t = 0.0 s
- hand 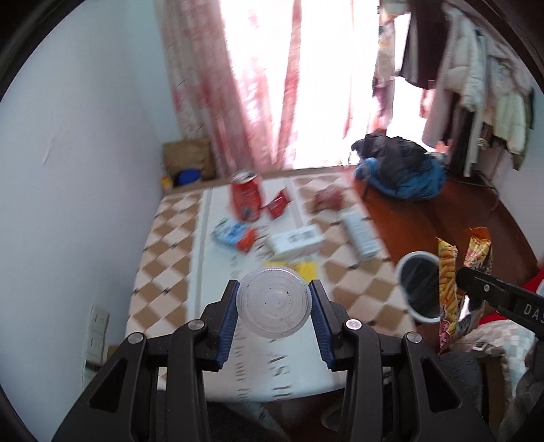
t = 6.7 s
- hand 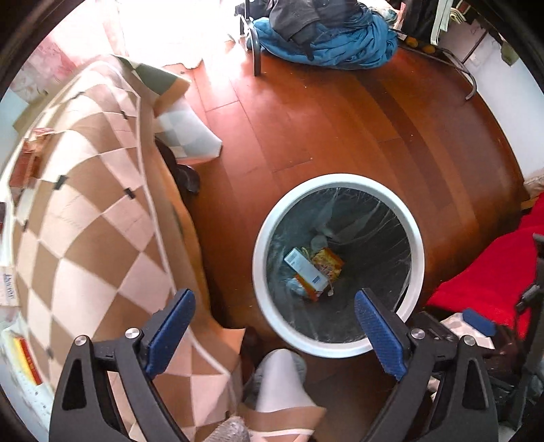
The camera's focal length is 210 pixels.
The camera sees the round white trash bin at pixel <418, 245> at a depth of 26.0cm.
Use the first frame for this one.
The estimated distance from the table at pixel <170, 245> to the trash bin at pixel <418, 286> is 82.9cm.
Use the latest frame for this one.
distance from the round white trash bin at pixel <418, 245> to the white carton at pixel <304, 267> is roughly 25.5cm
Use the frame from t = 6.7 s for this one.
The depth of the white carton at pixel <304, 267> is 45.7cm.
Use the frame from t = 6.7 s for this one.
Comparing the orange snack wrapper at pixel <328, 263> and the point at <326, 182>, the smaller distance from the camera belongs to the point at <326, 182>.
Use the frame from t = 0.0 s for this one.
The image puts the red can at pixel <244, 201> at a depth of 43.4cm.
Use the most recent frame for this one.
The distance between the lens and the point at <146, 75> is 22.8cm.
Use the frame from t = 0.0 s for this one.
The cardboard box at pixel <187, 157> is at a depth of 108.4cm.
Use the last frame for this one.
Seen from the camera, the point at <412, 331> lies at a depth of 6.5cm.
